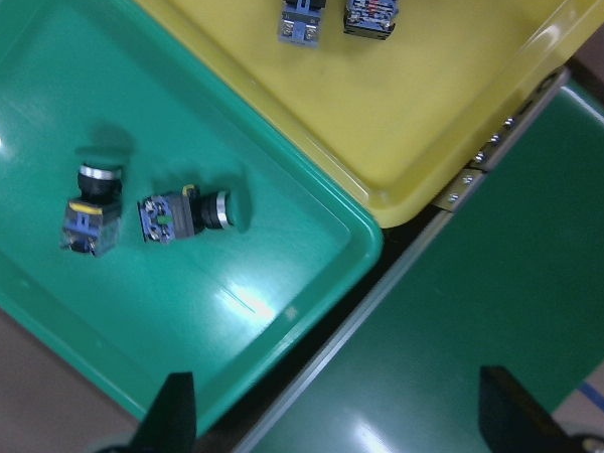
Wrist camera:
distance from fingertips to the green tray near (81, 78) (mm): 309
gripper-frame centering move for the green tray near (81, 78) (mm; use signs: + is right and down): [-178, -137]
